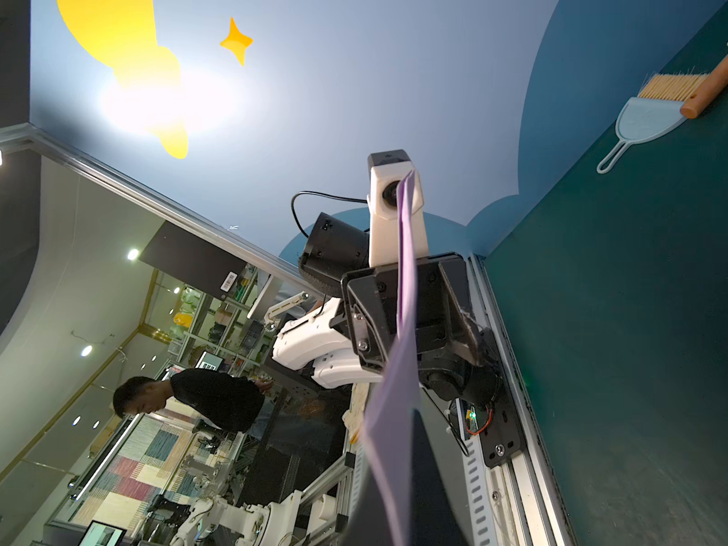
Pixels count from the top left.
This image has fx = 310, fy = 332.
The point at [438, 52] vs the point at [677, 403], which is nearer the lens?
point at [677, 403]

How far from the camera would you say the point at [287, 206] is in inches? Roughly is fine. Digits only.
28

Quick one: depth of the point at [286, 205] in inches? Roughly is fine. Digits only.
28

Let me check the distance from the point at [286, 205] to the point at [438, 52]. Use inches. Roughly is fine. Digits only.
16

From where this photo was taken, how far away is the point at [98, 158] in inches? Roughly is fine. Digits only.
28

